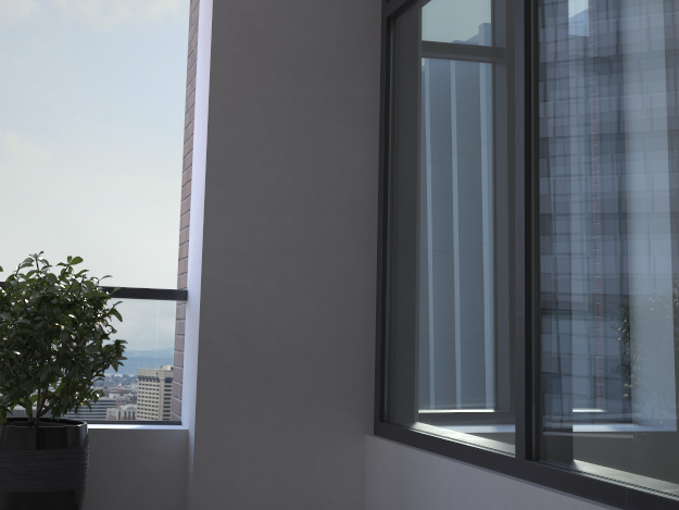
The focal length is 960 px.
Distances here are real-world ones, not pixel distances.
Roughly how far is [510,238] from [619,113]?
0.67 meters

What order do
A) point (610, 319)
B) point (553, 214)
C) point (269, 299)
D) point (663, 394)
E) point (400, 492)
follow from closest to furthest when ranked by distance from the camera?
point (663, 394), point (610, 319), point (553, 214), point (400, 492), point (269, 299)

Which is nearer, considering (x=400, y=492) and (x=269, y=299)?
(x=400, y=492)

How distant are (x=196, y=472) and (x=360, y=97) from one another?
1782 mm

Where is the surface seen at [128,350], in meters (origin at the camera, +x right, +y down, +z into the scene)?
(-0.94, 0.43, 4.27)

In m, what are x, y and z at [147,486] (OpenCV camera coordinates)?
(-0.81, 0.97, 4.06)

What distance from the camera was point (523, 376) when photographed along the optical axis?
305 cm

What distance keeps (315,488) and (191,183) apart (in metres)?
1.47

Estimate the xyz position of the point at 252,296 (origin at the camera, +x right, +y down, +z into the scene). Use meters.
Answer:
(-0.37, 0.18, 4.11)

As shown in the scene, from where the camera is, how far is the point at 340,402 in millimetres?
4202

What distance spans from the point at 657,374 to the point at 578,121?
79cm

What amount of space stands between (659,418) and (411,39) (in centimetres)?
216

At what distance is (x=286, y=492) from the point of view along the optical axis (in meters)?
4.10

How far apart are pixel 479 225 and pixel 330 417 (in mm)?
1219

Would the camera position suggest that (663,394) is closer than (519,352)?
Yes

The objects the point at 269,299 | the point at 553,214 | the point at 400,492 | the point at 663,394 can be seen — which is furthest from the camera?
the point at 269,299

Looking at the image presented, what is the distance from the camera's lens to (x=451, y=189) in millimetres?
3665

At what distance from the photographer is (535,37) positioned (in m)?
3.11

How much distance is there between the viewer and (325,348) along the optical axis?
4.20 metres

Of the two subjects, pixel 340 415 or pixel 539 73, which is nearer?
pixel 539 73

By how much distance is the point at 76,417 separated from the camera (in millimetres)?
4174

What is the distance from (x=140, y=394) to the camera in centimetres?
427

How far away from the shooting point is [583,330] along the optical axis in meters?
2.79
